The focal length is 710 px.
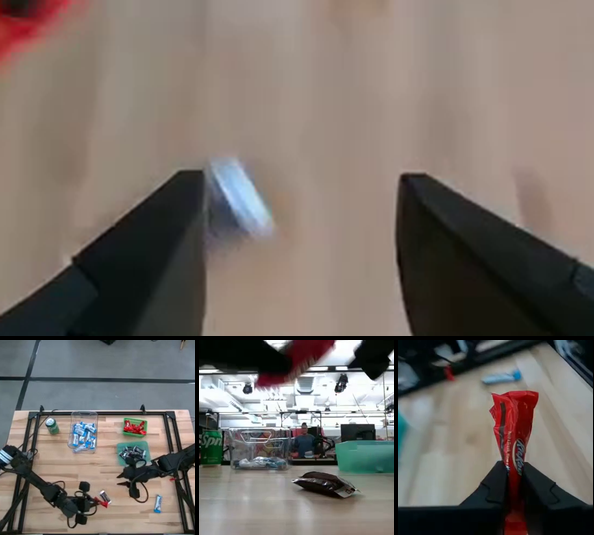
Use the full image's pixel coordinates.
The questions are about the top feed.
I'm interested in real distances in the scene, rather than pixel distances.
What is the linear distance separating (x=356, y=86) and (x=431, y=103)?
3.3 centimetres

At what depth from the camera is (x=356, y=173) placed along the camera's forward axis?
29.2 cm

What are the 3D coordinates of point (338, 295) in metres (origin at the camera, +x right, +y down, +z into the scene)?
(0.015, 0.046, 0.270)

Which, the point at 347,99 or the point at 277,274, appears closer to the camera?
the point at 277,274

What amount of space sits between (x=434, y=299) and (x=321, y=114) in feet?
0.701

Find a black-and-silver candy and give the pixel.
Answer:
(237, 195)

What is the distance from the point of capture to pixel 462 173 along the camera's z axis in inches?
11.44

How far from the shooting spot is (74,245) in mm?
281

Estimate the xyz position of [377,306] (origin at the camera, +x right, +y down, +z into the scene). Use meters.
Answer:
(0.029, 0.050, 0.268)

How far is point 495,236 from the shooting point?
3.38 inches

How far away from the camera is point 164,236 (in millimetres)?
82

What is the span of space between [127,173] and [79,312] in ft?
0.772

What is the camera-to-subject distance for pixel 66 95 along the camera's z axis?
0.312m

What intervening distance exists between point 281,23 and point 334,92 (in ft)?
0.147

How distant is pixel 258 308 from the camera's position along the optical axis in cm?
26.9

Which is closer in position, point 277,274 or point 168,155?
point 277,274

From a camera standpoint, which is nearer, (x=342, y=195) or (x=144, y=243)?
(x=144, y=243)

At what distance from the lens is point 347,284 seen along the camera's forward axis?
27.2 centimetres
